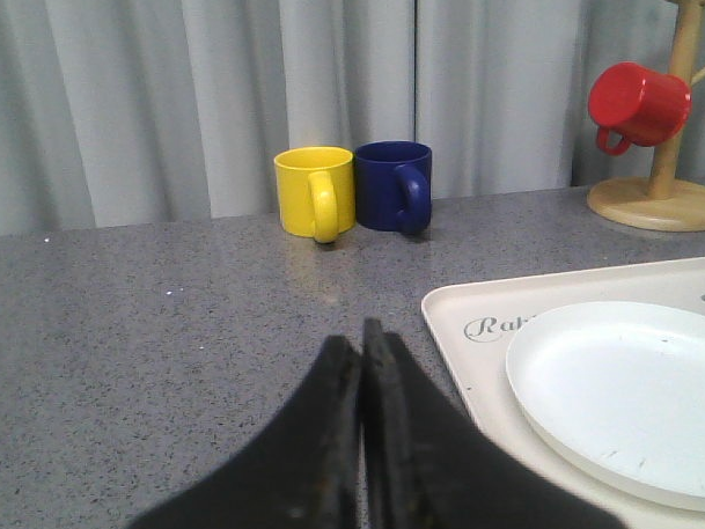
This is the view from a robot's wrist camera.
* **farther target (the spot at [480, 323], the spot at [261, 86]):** spot at [261, 86]
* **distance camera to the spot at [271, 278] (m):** 0.548
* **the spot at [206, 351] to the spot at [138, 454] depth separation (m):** 0.092
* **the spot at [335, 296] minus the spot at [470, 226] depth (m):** -0.127
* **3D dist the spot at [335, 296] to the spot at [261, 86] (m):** 0.293
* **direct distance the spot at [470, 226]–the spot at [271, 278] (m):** 0.236
